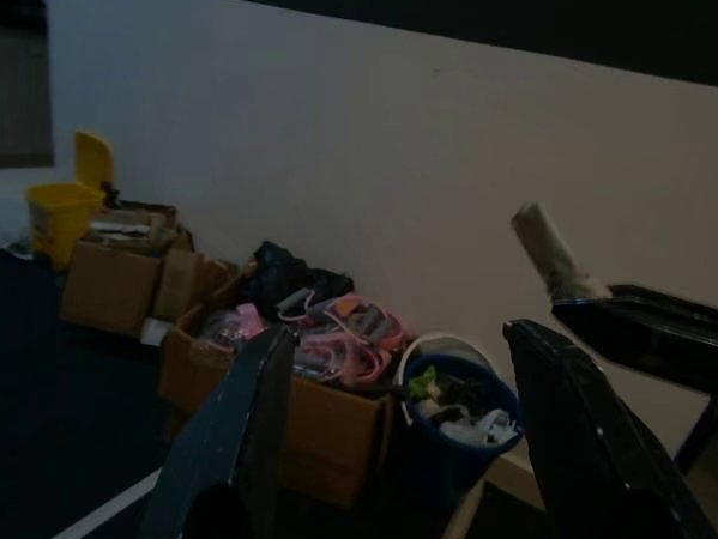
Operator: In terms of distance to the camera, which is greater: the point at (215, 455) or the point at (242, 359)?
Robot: The point at (242, 359), by depth.
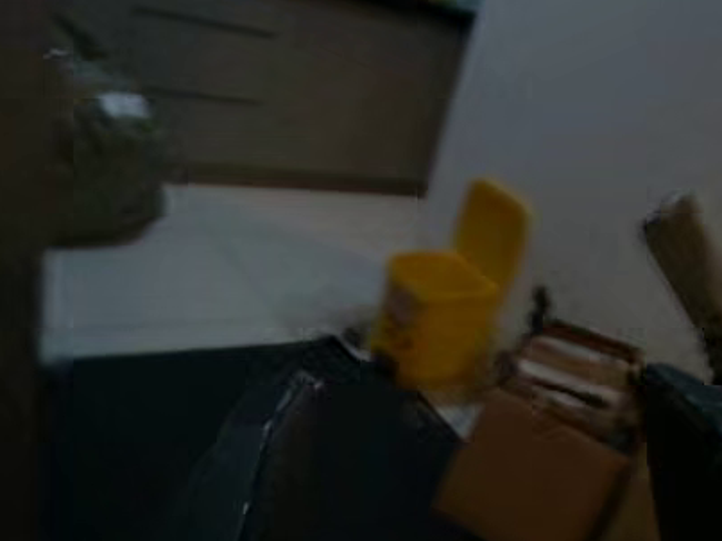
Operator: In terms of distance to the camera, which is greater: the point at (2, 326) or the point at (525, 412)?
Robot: The point at (525, 412), by depth.
